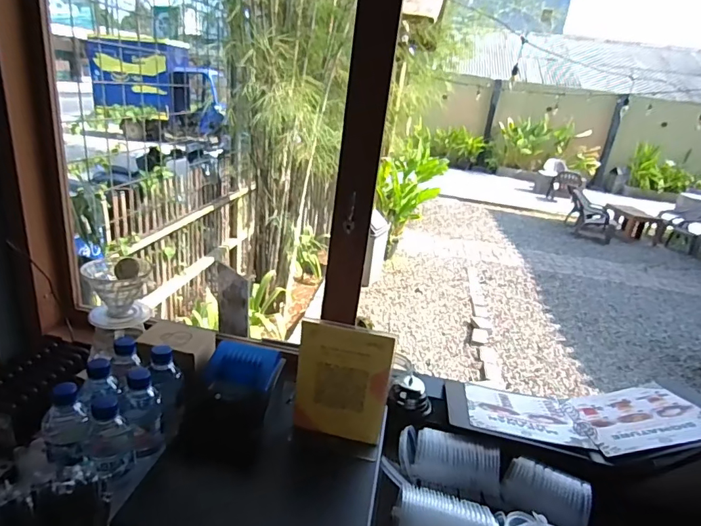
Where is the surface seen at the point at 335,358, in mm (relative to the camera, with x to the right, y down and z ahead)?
(-25, 153, 726)

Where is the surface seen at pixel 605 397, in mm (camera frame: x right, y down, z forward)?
(560, 298, 1027)

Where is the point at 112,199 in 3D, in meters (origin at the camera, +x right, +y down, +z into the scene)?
(-1.109, -0.290, 2.105)

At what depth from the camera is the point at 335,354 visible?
2.377 feet

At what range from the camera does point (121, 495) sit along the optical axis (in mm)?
582

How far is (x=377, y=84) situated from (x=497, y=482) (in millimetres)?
696

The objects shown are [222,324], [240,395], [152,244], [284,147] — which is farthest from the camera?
[284,147]

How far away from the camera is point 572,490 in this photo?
0.727m

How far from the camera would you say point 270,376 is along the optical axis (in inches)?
29.86

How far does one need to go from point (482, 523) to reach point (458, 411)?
9.86 inches

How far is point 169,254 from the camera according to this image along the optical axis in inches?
107.20

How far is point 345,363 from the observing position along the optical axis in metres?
0.723

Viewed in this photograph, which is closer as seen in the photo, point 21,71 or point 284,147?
point 21,71

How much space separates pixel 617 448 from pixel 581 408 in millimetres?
197

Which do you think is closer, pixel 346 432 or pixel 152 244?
pixel 346 432

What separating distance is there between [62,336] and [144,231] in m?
1.566

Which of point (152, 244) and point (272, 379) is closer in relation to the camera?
point (272, 379)

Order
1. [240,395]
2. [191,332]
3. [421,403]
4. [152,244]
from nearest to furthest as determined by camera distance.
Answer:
[240,395] < [191,332] < [421,403] < [152,244]

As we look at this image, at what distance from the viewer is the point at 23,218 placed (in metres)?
0.897

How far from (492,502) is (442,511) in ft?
0.501

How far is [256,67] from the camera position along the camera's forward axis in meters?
2.397

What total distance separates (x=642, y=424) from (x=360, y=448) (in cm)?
53.5

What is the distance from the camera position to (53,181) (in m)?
0.930
